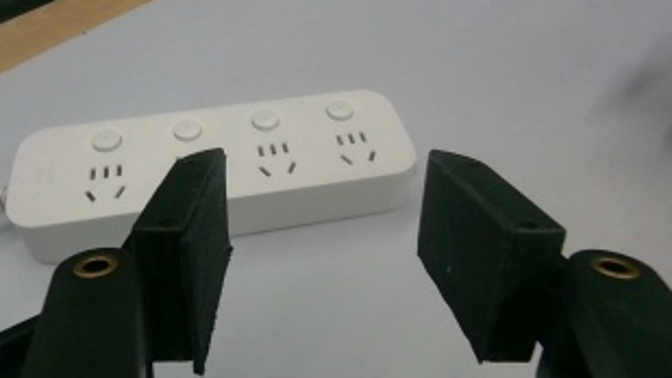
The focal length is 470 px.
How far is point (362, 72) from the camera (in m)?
0.340
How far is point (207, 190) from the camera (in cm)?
9.4
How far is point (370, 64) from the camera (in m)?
0.346
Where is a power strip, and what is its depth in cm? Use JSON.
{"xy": [320, 153], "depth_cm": 24.6}
